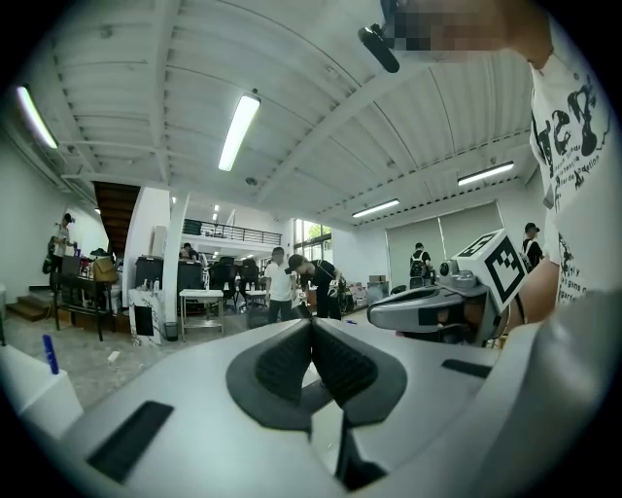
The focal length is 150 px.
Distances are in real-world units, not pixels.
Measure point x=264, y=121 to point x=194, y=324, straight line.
around 3371 millimeters

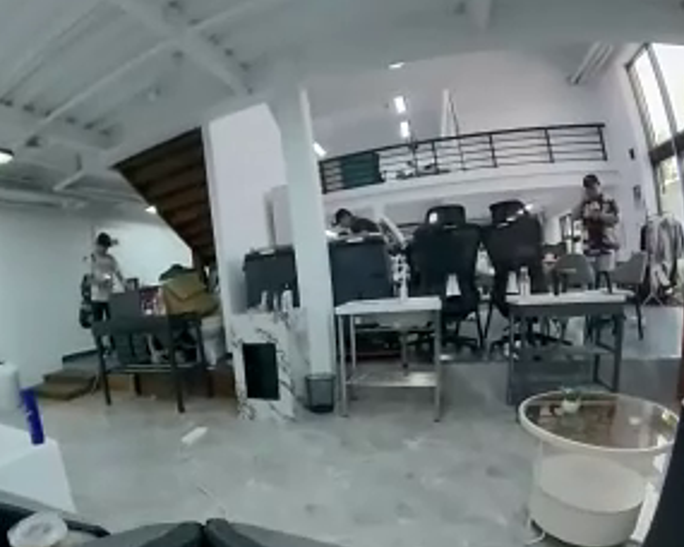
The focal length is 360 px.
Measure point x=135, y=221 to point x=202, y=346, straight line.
around 3147 millimeters

